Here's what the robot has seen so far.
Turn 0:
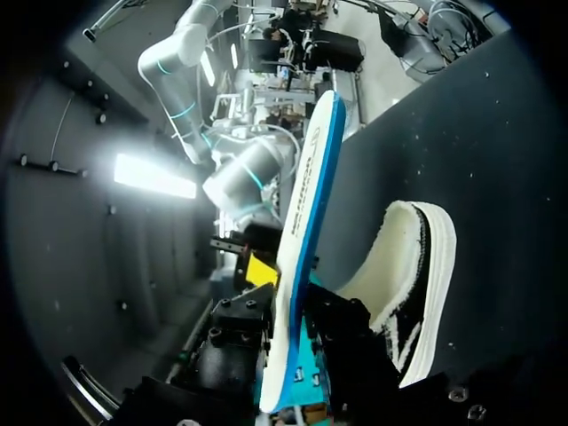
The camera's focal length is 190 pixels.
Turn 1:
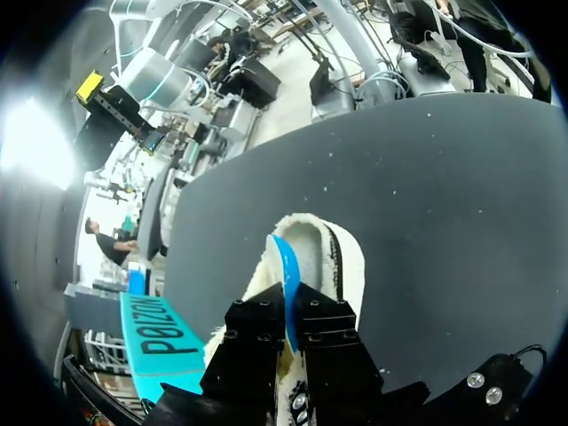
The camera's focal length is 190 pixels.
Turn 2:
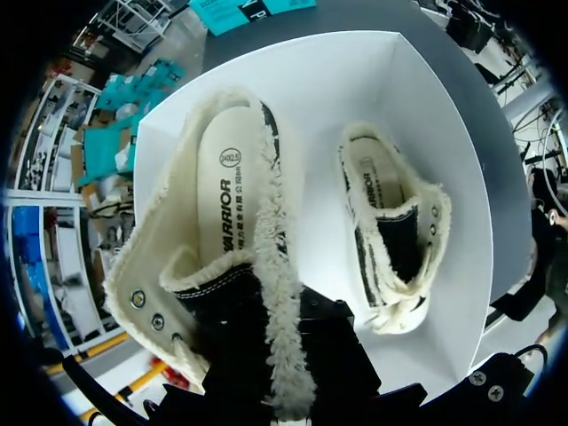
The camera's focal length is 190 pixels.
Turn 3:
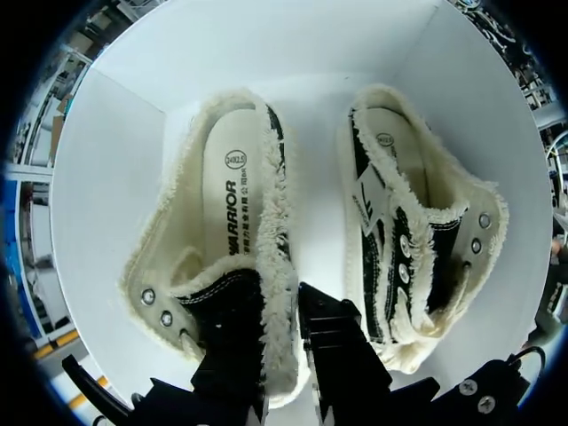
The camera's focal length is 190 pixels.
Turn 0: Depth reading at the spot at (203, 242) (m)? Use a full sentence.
The camera is separated from the spot at (203, 242) by 5.2 m.

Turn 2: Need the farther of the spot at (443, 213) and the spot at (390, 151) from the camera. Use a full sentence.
Comparing how far the spot at (443, 213) and the spot at (390, 151) are from the camera, the farther is the spot at (390, 151).

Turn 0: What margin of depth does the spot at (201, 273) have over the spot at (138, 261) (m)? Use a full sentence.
Relative to the spot at (138, 261), the spot at (201, 273) is further back by 2.7 m.

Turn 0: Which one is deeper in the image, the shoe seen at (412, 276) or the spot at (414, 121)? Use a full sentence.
Ranking the spot at (414, 121) and the shoe seen at (412, 276) by depth, the farther comes out as the spot at (414, 121).

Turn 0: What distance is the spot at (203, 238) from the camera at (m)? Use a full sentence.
The spot at (203, 238) sits 5.2 m from the camera.

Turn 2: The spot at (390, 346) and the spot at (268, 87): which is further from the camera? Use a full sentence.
Comparing how far the spot at (390, 346) and the spot at (268, 87) are from the camera, the farther is the spot at (390, 346).

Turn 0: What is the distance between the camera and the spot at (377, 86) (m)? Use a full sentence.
The range from the camera to the spot at (377, 86) is 1.2 m.

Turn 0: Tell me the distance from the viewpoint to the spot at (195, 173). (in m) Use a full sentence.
The distance from the camera to the spot at (195, 173) is 4.4 m.

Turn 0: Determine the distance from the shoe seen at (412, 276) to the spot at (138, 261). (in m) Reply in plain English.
Straight-line distance, the shoe seen at (412, 276) to the spot at (138, 261): 3.6 m.

